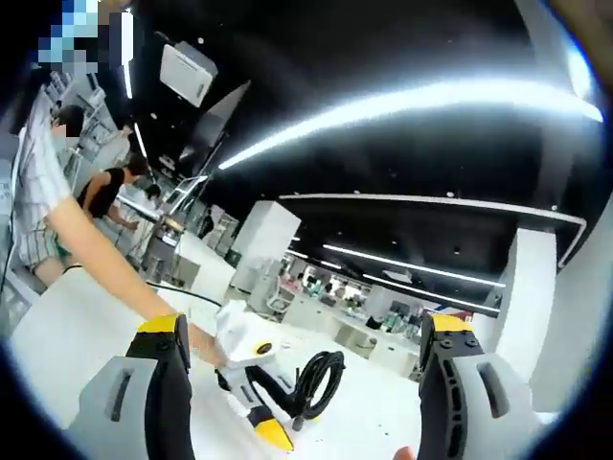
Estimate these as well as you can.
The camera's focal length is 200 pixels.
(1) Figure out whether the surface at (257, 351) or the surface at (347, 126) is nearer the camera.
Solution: the surface at (257, 351)
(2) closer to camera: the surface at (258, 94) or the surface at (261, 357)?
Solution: the surface at (261, 357)
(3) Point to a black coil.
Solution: (316, 379)
